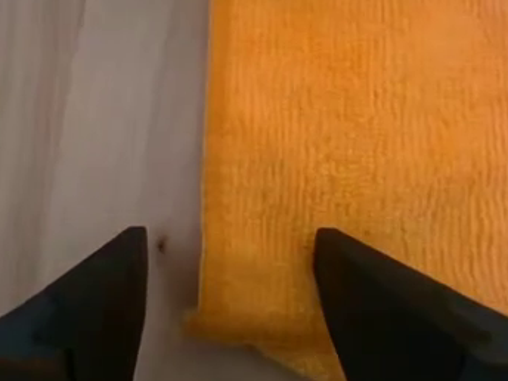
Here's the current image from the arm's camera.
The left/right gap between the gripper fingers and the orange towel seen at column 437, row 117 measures 4.9 centimetres right.
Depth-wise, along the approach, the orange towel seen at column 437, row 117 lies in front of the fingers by 1.8 centimetres.
